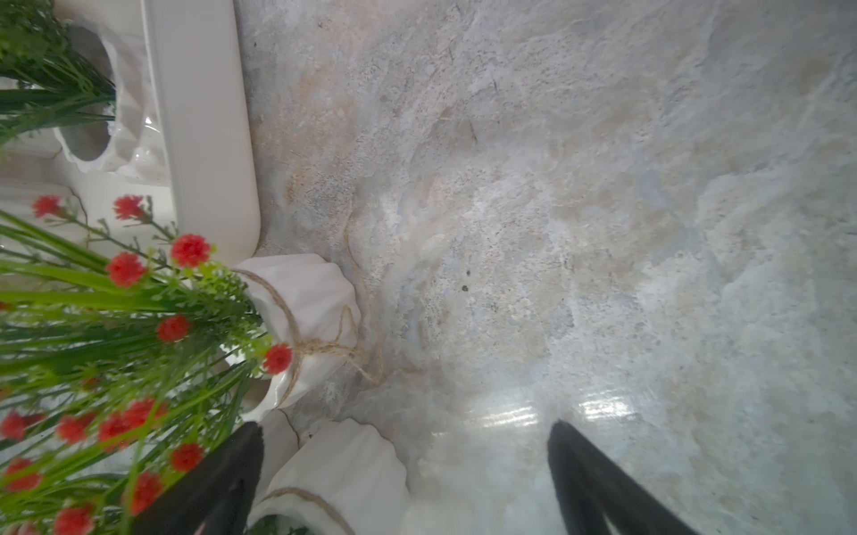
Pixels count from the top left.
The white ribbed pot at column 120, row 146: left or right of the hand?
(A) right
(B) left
B
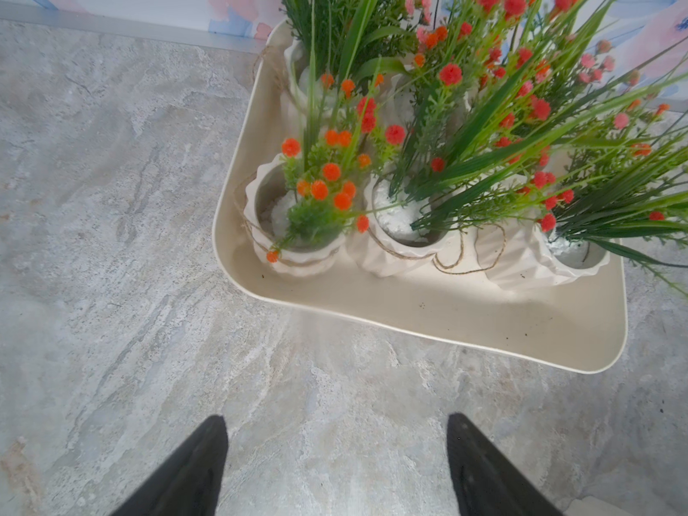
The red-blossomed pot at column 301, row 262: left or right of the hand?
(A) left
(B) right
A
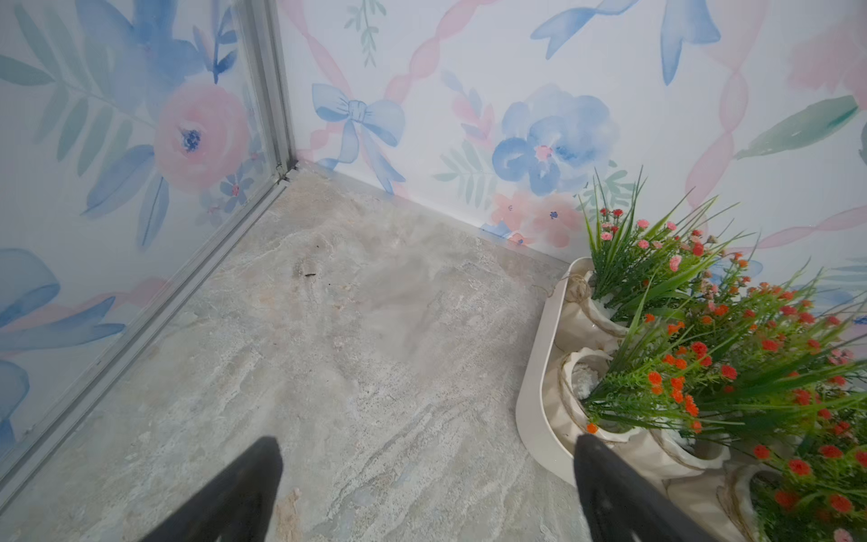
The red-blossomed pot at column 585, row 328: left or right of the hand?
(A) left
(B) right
B
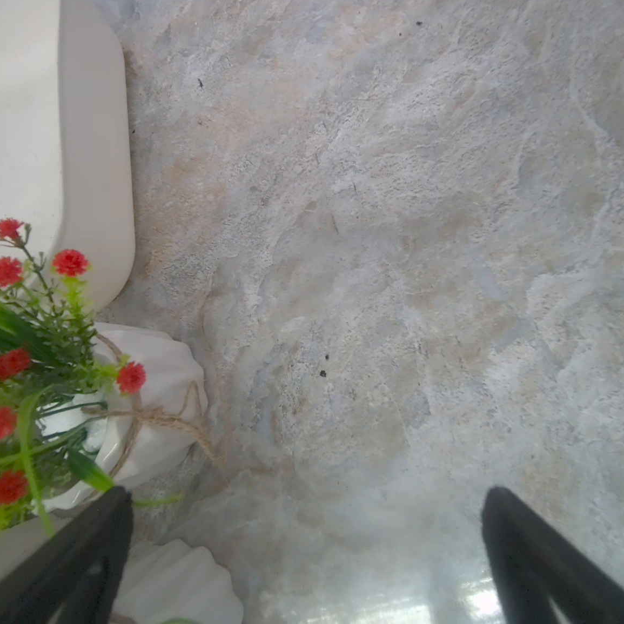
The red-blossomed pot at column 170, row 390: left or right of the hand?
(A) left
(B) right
A
